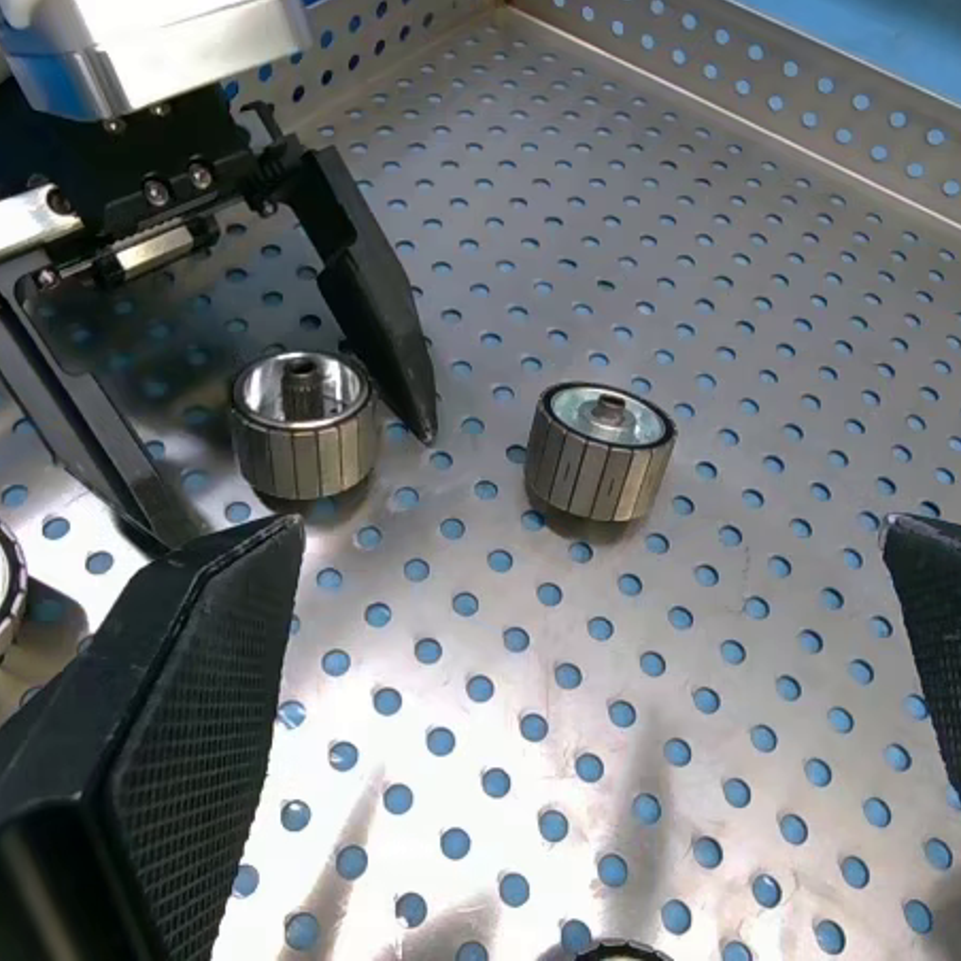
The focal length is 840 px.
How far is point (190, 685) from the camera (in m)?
0.068
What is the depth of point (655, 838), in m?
0.186
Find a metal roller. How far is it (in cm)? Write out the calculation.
Position in the image: (600, 445)
Opposite edges: (533, 434), (664, 471)
Size in pixels = √((664 - 533)² + (471 - 434)²) = 136 px
Physical size ≈ 3.5 cm
Depth = focal length × physical size / size in pixels = 840 × 3.5 / 136 = 21.6 cm
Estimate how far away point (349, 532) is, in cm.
21.7
